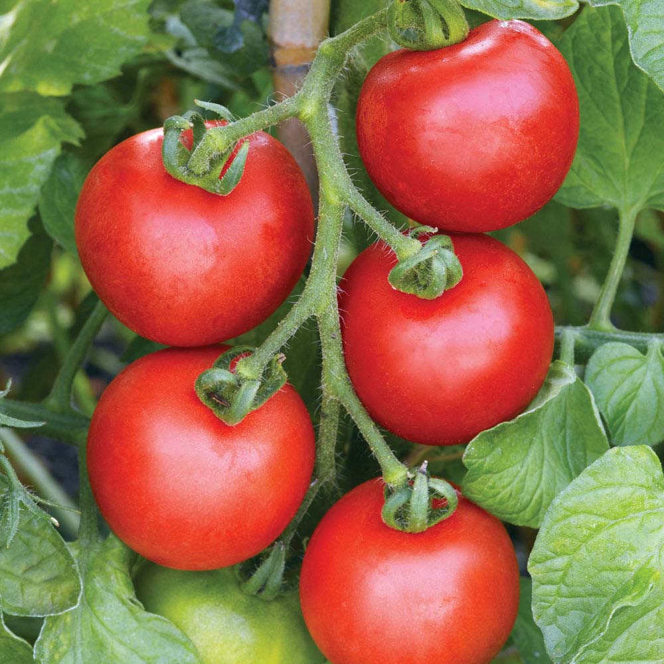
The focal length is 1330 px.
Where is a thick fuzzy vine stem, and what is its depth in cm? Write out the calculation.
Position in the image: (324, 246)
Edges: (321, 46), (327, 425)
Span in pixels = sqrt((327 - 321)^2 + (425 - 46)^2) = 379 px
Actual span ≈ 10.4 cm
Depth = focal length * actual span / span in pixels = 1330 * 10.4 / 379 = 36.5 cm
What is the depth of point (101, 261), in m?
0.37
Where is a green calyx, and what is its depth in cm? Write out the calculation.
Position in the image: (203, 153)
Edges: (168, 118), (236, 185)
Span in pixels = sqrt((236 - 168)^2 + (185 - 118)^2) = 95 px
Actual span ≈ 2.5 cm
Depth = focal length * actual span / span in pixels = 1330 * 2.5 / 95 = 35.0 cm
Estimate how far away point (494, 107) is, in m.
0.35
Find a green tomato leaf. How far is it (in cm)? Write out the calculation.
Position in the image: (536, 451)
Edges: (484, 508), (589, 391)
Span in pixels = sqrt((589 - 484)^2 + (508 - 391)^2) = 157 px
Actual span ≈ 4.6 cm
Depth = focal length * actual span / span in pixels = 1330 * 4.6 / 157 = 39.0 cm
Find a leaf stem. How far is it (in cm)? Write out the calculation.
Position in the image: (614, 273)
Edges: (598, 329), (631, 210)
Span in pixels = sqrt((631 - 598)^2 + (329 - 210)^2) = 123 px
Actual span ≈ 4.1 cm
Depth = focal length * actual span / span in pixels = 1330 * 4.1 / 123 = 44.3 cm
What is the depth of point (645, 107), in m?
0.43
